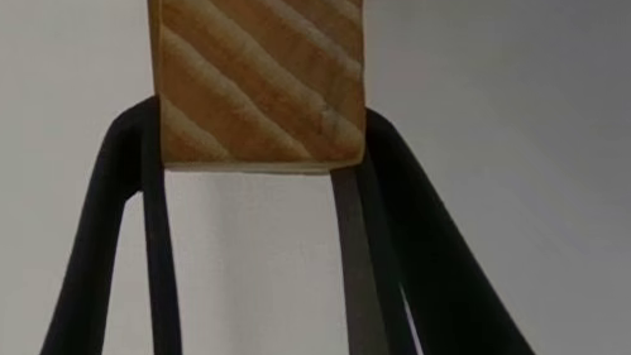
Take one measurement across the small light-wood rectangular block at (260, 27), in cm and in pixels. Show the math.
True size ≈ 2.4 cm
Edge pixels: (158, 29), (361, 26)
Size in the image = sqrt((361 - 158)^2 + (29 - 26)^2) = 203 px
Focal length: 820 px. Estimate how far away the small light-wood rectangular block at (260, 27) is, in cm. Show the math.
Depth = focal length * true size / size in the image = 820 * 2.4 / 203 = 9.7 cm
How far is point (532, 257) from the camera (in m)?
0.19
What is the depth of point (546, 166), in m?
0.18
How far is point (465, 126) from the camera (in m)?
0.17
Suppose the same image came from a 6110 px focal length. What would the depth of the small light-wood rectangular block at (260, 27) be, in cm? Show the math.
Depth = focal length * true size / size in the image = 6110 * 2.4 / 203 = 72.2 cm
